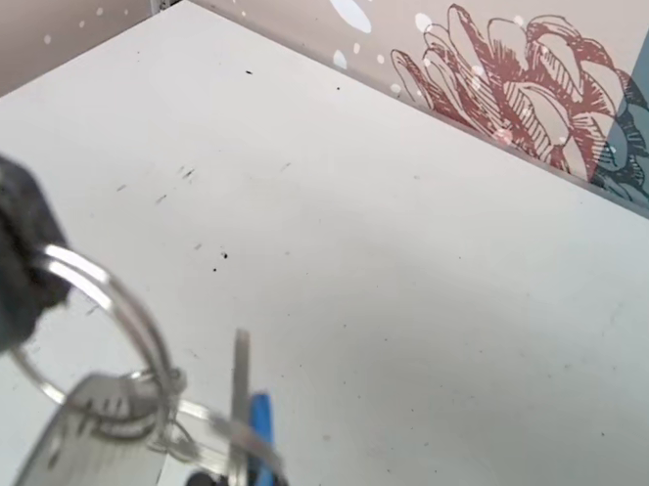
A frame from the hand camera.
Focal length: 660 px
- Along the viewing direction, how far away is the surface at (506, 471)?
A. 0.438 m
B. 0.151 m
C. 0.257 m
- A
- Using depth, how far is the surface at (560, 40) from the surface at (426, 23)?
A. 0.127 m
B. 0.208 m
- A
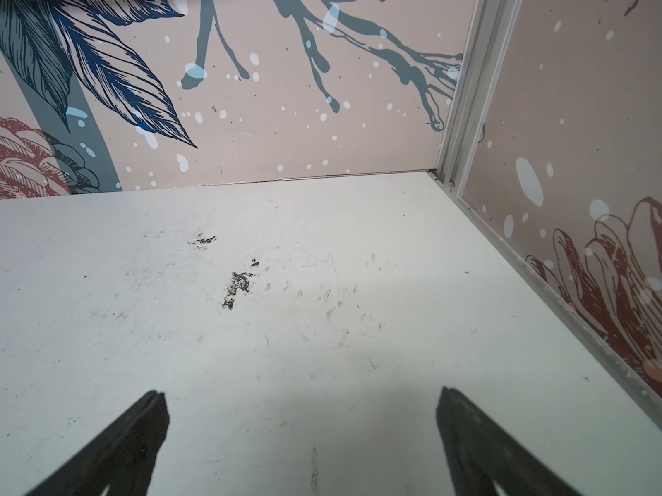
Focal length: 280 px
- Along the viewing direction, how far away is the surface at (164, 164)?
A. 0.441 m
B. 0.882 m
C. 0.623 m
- A
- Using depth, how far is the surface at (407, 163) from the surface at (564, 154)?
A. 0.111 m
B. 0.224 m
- B
